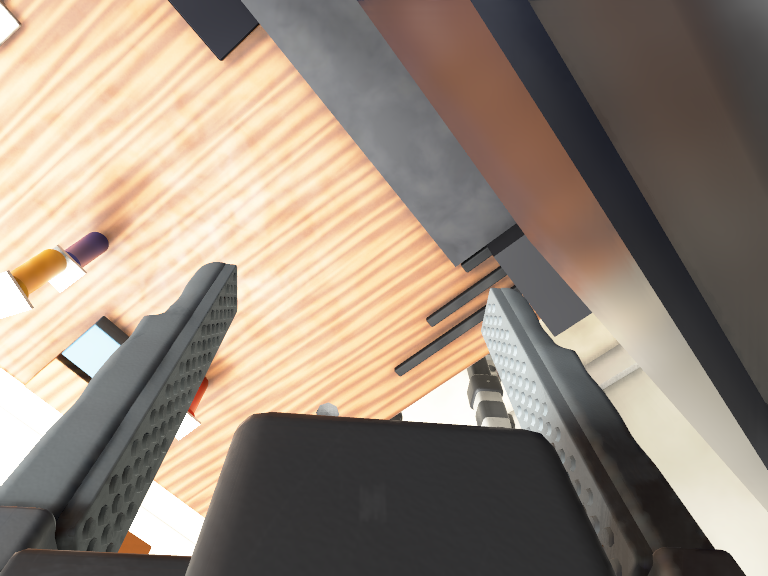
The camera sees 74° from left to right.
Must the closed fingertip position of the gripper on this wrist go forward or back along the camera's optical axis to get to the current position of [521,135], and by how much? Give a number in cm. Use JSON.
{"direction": "back", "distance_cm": 6.6}

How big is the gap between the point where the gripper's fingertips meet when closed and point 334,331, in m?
0.437

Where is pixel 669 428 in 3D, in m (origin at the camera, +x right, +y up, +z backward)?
(0.676, -0.333, -1.217)

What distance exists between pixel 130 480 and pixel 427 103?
0.455m

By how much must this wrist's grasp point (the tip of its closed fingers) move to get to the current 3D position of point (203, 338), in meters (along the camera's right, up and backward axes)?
(-0.039, -0.009, 0.039)

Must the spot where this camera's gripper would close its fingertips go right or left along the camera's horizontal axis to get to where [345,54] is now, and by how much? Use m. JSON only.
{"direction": "left", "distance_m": 0.028}

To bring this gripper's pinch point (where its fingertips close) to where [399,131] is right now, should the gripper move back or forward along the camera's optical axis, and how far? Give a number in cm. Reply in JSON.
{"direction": "forward", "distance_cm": 32.6}

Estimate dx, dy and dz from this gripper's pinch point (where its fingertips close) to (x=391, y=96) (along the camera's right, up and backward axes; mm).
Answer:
(14, 183, -313)

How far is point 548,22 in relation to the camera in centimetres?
6.7

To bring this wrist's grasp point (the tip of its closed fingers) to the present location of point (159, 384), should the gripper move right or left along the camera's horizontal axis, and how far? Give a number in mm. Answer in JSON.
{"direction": "left", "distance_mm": 38}

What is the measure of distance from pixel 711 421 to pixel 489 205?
41.4 cm

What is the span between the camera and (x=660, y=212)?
0.254 feet

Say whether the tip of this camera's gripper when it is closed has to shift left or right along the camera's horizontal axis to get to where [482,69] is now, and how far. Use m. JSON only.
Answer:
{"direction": "right", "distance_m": 0.024}

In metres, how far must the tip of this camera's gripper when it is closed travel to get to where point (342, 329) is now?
0.435

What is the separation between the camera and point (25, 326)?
584mm

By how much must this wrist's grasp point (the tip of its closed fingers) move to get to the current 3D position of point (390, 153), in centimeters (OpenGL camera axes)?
(1.3, 13.5, -33.5)

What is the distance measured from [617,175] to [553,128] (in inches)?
0.50

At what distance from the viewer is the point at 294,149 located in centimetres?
51.3

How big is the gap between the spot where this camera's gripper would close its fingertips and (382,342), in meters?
0.444

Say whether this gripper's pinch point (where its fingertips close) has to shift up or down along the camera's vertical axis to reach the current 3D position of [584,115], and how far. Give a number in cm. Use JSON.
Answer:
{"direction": "up", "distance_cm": 2.8}
